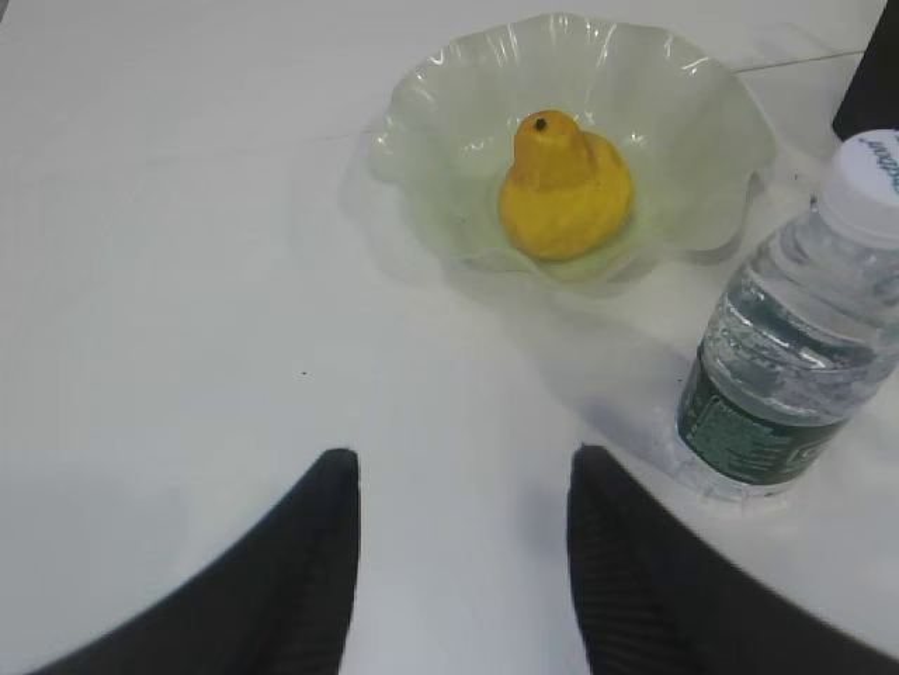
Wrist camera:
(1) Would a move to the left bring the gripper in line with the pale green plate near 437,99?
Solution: yes
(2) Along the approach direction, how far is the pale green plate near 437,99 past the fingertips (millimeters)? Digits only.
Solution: 354
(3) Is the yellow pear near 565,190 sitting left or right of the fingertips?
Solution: right
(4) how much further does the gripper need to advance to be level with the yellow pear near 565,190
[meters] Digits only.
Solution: 0.256
